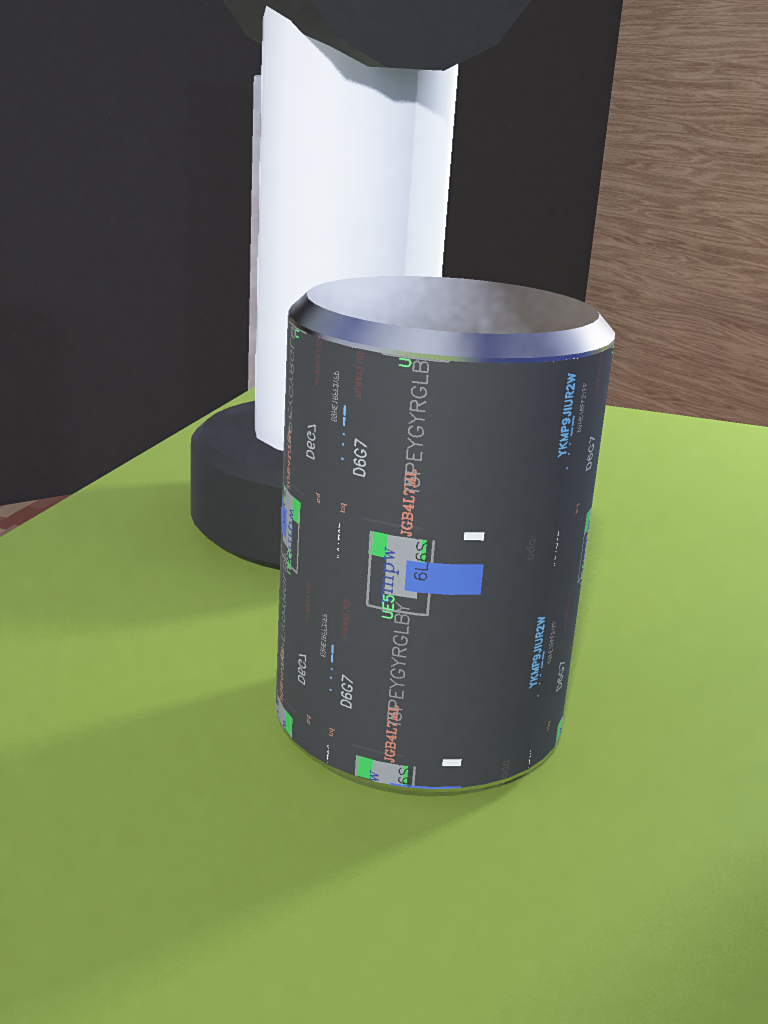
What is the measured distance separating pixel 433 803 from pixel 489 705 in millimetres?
28

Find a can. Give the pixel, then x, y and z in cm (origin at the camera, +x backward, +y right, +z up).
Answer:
[434,525], at (-23.5, 1.1, -0.3)

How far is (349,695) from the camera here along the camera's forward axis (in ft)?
0.836

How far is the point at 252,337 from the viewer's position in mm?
2595

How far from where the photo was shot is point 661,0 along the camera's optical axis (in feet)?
11.520

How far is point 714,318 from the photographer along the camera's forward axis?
11.645 feet

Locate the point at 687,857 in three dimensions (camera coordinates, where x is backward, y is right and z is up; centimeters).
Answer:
(-24.9, 6.7, -7.6)

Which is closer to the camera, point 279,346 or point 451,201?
point 279,346

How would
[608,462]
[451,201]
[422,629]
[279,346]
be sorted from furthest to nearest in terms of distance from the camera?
[451,201] → [608,462] → [279,346] → [422,629]

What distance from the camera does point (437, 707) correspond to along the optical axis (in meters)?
0.250

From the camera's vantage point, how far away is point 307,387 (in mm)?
241

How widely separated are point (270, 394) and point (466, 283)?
0.401ft

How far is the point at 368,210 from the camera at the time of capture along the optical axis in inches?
13.80

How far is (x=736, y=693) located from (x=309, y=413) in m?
0.157

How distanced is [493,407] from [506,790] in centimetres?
9.7

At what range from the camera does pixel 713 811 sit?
10.44 inches

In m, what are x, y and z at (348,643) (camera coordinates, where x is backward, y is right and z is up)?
(-0.251, -0.008, -0.029)

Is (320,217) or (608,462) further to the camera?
(608,462)
